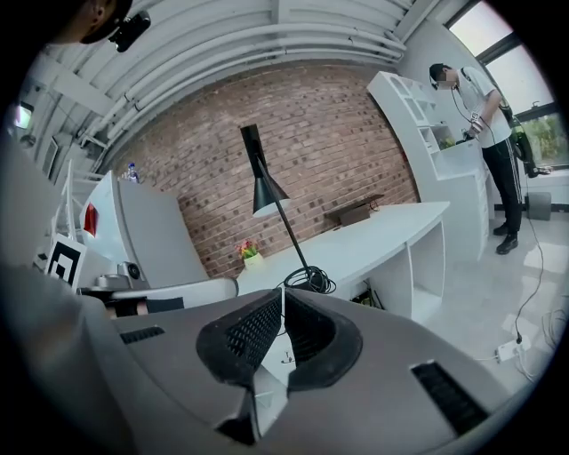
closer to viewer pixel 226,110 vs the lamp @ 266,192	The lamp @ 266,192.
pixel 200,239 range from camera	95.4 centimetres.
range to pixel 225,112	89.4 centimetres.
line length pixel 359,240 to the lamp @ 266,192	48.6 centimetres.
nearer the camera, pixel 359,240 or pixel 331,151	Pixel 359,240.
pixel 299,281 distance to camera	45.5 centimetres.
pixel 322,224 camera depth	100.8 centimetres.
